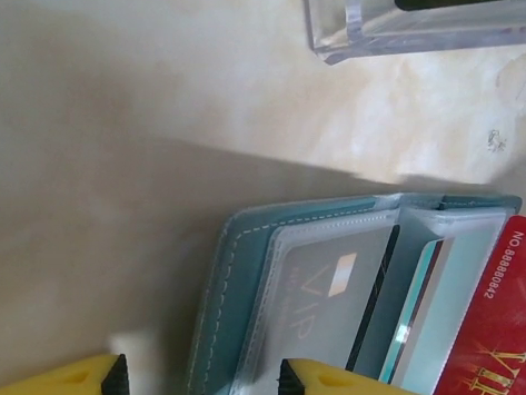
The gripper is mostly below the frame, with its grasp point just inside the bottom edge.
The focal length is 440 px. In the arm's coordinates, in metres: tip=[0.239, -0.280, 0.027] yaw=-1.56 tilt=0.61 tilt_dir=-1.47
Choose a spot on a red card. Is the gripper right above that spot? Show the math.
Red card: pixel (508, 326)
Where the gripper would land: (204, 378)
Offset right in the picture ≈ 0.134 m
Offset up in the picture ≈ -0.034 m, after correcting for the viewing angle (in raw pixels, the point is above the landing spot)
Picture right, in the arm's axes = (cos(yaw), sin(yaw)) = (cos(-1.56), sin(-1.56)) = (0.011, -1.000)
Picture up, in the arm's axes = (-sin(yaw), cos(yaw)) = (1.000, 0.011)
Move = offset right * picture right + offset up * picture up = 0.134 * (0.011, -1.000) + (-0.034) * (1.000, 0.011) = (-0.033, -0.134) m
New position = tip + move = (0.239, -0.280) + (-0.033, -0.134) = (0.206, -0.414) m
Distance to move = sqrt((-0.033)^2 + (-0.134)^2) = 0.138 m
Lined up (within 0.02 m)? 0.138 >= 0.02, so no
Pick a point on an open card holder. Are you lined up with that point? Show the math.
Open card holder: pixel (225, 282)
Where the gripper would land: (204, 378)
Offset right in the picture ≈ 0.001 m
Offset up in the picture ≈ 0.026 m
Picture right, in the arm's axes = (cos(yaw), sin(yaw)) = (cos(-1.56), sin(-1.56)) = (0.011, -1.000)
Picture up, in the arm's axes = (-sin(yaw), cos(yaw)) = (1.000, 0.011)
Move = offset right * picture right + offset up * picture up = 0.001 * (0.011, -1.000) + 0.026 * (1.000, 0.011) = (0.026, -0.001) m
New position = tip + move = (0.239, -0.280) + (0.026, -0.001) = (0.265, -0.281) m
Distance to move = sqrt(0.026^2 + (-0.001)^2) = 0.026 m
Lined up (within 0.02 m)? 0.026 >= 0.02, so no
